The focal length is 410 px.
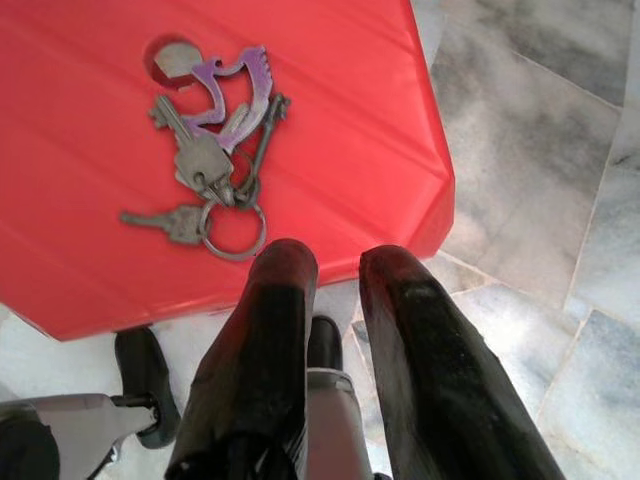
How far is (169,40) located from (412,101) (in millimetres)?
137

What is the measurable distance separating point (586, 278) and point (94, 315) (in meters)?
0.681

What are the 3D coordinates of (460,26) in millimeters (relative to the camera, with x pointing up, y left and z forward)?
(343, -231, 650)

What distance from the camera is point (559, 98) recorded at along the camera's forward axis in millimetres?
640

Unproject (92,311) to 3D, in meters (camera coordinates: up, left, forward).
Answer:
(-0.040, 0.122, 0.217)

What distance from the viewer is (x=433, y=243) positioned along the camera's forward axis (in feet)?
0.823

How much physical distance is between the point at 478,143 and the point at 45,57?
1.920 ft

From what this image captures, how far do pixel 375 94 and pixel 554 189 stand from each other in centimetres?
54.3

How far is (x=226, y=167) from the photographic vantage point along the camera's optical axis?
0.664 feet

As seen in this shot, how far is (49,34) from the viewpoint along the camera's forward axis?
22.4cm

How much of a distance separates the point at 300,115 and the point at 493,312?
1.756 ft

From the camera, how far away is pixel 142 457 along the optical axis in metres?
0.636

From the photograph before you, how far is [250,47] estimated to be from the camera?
217 mm

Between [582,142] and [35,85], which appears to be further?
[582,142]

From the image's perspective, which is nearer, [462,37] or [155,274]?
[155,274]

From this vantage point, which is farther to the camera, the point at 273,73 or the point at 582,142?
the point at 582,142

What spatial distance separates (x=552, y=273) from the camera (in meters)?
0.630

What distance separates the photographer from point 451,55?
648mm

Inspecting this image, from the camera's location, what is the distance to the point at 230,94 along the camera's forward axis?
0.700 feet

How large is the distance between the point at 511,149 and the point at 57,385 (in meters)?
0.819

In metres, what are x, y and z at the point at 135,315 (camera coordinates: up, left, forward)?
(-0.042, 0.098, 0.215)
